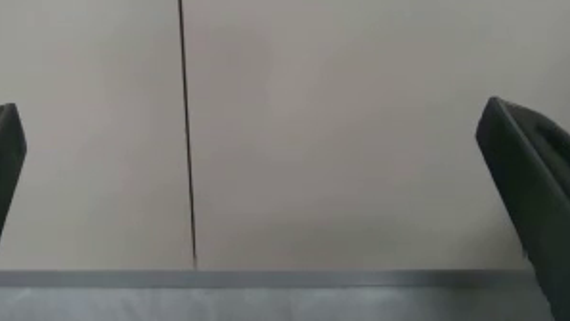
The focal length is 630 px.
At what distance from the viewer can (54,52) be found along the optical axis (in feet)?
1.638

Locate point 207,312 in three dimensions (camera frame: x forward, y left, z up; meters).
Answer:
(0.804, 0.102, -0.195)

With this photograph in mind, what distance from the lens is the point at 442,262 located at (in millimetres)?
754

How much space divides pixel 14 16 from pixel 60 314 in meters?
0.443

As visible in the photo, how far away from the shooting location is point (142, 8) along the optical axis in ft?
1.573

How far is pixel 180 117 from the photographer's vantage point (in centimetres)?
56.0

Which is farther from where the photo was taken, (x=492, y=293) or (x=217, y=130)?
(x=492, y=293)

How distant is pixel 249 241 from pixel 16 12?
35.0 cm

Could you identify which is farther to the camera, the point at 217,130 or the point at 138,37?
the point at 217,130

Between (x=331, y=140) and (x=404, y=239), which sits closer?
(x=331, y=140)

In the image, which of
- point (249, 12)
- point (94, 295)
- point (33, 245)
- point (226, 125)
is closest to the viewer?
point (249, 12)

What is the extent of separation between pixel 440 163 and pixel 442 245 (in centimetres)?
13.4

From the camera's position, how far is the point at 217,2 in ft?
1.590

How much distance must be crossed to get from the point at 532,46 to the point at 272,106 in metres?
0.222

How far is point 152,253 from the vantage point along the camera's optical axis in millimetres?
693

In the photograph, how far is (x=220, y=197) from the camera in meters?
0.642

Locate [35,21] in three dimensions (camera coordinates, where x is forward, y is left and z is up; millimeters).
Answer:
(477, 199, 111)

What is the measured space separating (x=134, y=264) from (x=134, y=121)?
0.705 ft

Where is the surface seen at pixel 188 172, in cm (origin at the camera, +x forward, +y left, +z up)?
(61.1, 9.7, -1.2)

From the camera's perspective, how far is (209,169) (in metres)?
0.612

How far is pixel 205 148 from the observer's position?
590mm

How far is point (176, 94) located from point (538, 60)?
31.0 cm

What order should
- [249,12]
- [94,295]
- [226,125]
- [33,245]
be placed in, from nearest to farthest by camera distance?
[249,12]
[226,125]
[33,245]
[94,295]
